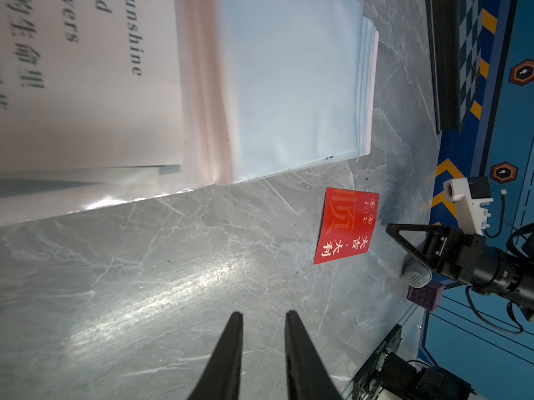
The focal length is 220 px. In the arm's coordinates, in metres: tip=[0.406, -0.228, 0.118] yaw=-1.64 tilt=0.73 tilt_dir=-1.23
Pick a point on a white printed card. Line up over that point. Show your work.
White printed card: at (57, 79)
Where the gripper would land: (183, 245)
Gap right in the image ≈ -0.057 m
Gap up in the image ≈ 0.098 m
Image right, in the arm's axes = (cos(yaw), sin(yaw)) = (cos(-1.64), sin(-1.64)) = (-0.069, -0.998)
Image up, in the arm's axes = (-sin(yaw), cos(yaw)) = (0.998, -0.069)
Move = gap right × image right + gap up × image up = -0.057 × (-0.069, -0.998) + 0.098 × (0.998, -0.069) = (0.102, 0.050) m
Target = tip + move = (0.406, -0.228) + (0.102, 0.050) = (0.508, -0.178) m
Distance to move = √(0.102² + 0.050²) = 0.114 m
Lined up to begin with (within 0.02 m)? 0.114 ≥ 0.02, so no
